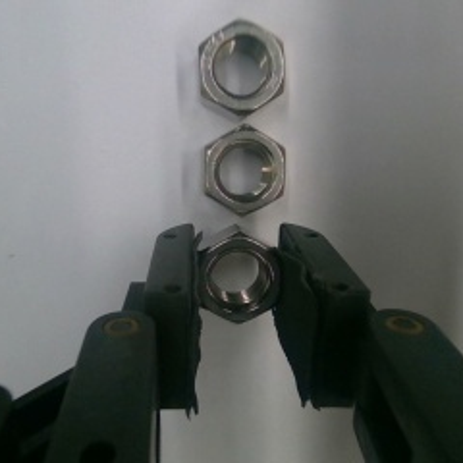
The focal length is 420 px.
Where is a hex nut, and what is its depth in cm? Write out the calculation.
Position in the image: (242, 37)
Edge pixels: (199, 68), (284, 68)
Span in the image = 284 - 199 = 85 px
True span ≈ 2.1 cm
Depth = focal length · true span / span in the image = 420 · 2.1 / 85 = 10.4 cm
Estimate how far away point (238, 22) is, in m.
0.102
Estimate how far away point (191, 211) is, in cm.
12.0
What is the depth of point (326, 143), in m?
0.118
